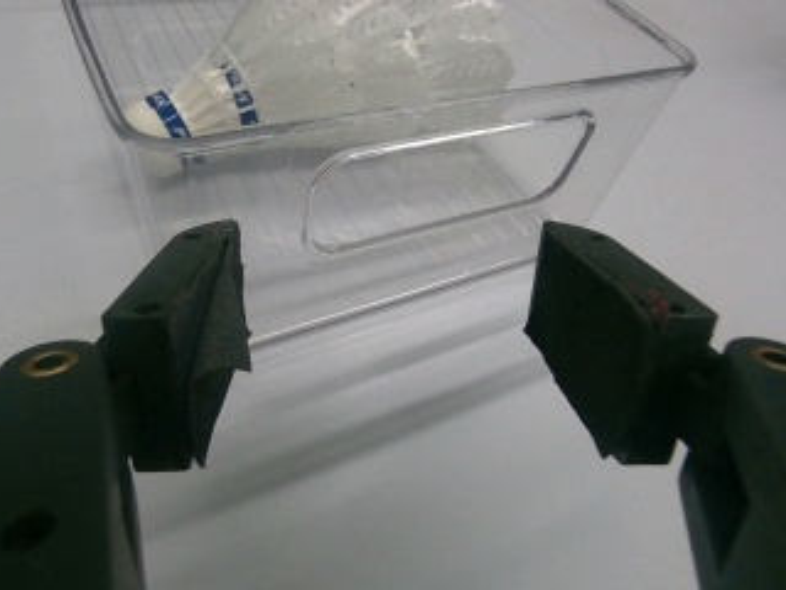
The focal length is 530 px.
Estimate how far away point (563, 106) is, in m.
0.136
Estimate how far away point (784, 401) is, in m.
0.065
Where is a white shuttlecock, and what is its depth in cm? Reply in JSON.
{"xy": [315, 57], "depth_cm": 17.7}
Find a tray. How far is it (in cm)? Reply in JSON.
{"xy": [391, 202], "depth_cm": 21.0}
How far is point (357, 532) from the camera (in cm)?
13.2
